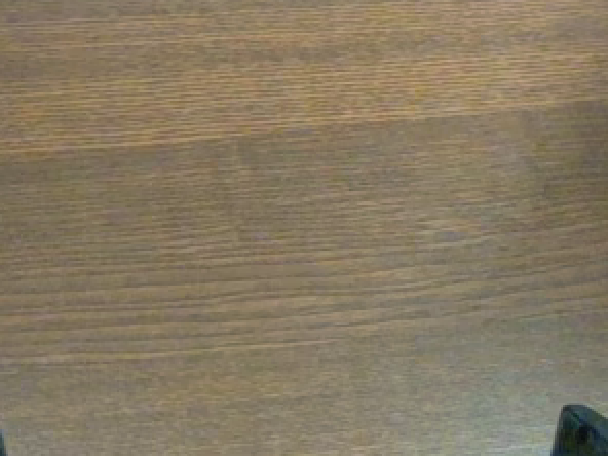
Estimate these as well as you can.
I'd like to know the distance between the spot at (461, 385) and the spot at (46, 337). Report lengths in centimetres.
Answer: Close to 20.2 centimeters.
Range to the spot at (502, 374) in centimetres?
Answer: Close to 33.2 centimeters.
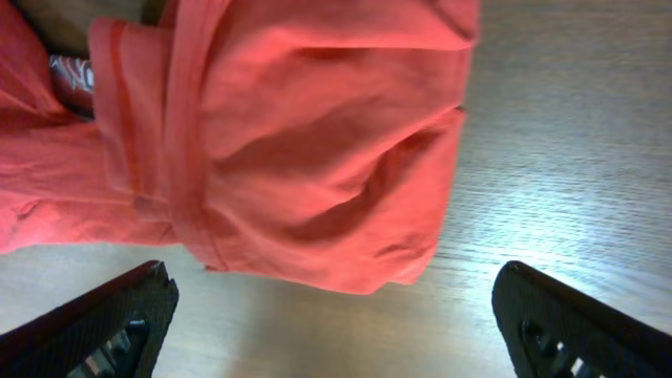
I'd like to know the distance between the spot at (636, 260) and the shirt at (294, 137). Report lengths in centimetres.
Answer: Close to 23.2 centimeters.
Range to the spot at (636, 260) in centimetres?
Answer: Close to 21.8 centimeters.
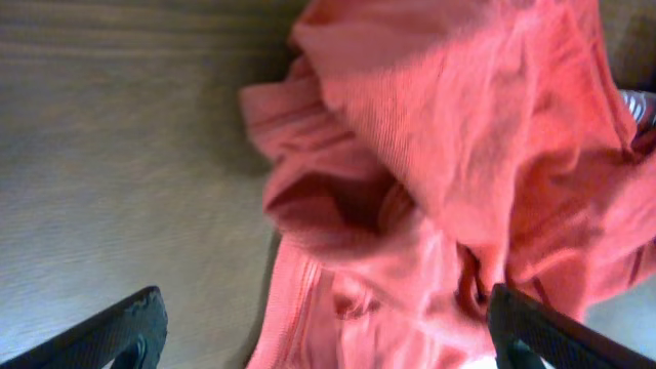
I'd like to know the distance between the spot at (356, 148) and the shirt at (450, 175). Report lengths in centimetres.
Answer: Close to 3.3 centimeters.
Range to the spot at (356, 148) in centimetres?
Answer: Close to 11.8 centimeters.
